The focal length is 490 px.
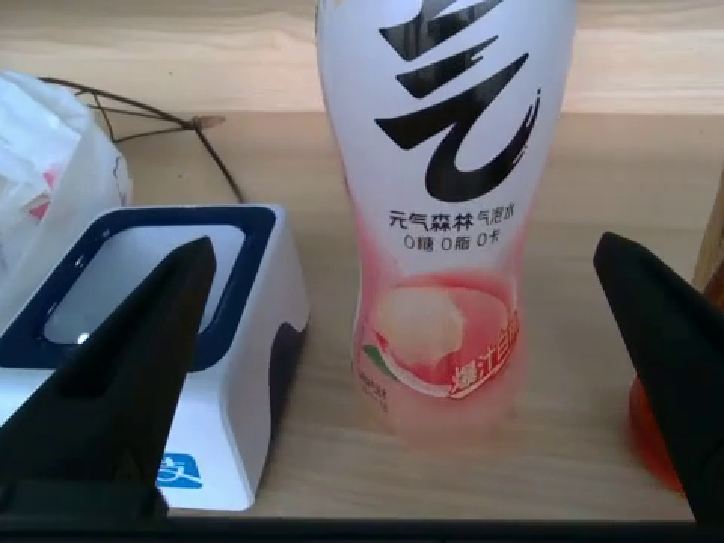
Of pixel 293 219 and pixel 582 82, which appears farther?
pixel 582 82

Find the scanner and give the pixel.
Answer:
(141, 370)

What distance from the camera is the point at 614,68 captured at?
0.443 metres

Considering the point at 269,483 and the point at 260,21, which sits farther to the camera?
the point at 260,21

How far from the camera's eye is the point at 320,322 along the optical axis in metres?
0.254

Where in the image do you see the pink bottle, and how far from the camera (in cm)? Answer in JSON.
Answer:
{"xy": [442, 227], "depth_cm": 12.4}

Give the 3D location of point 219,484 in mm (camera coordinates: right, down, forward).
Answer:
(-45, 67, 157)

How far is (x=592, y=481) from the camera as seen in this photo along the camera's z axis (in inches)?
6.91

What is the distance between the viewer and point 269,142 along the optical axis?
0.482 meters

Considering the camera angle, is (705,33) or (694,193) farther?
(705,33)

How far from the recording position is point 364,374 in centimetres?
17.4

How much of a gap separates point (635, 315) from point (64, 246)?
273 millimetres

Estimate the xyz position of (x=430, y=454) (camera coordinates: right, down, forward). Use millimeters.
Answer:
(26, 70, 189)

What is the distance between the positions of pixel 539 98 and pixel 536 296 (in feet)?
0.540

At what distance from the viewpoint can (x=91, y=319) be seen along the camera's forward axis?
0.176 meters

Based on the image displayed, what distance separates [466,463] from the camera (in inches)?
7.30

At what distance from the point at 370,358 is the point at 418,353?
0.021 meters

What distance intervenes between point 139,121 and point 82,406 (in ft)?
1.831

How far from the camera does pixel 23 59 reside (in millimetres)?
602
